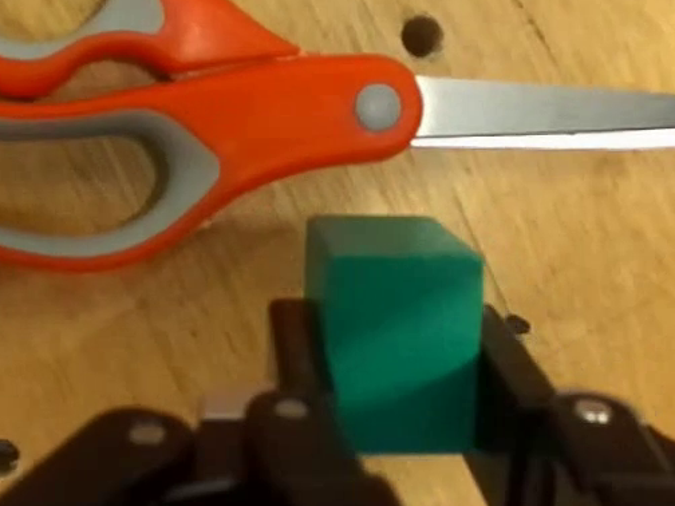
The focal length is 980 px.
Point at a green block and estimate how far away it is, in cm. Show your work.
Location: (393, 269)
Endpoints: (322, 334), (480, 334)
Apparent size = 480 - 322 = 158 px
Real size ≈ 2.5 cm
Distance from the camera = focal length × real size / apparent size = 980 × 2.5 / 158 = 15.5 cm
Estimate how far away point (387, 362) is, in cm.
15.3
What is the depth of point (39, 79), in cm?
19.5
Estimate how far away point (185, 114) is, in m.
0.199
